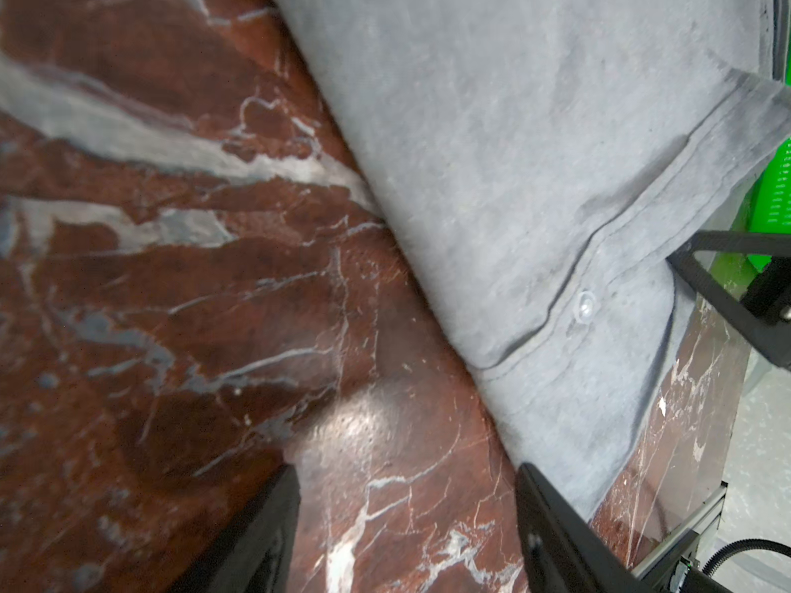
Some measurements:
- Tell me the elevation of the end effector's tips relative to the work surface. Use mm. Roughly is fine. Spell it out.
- twenty-two millimetres
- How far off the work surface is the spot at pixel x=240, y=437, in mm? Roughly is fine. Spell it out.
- zero millimetres
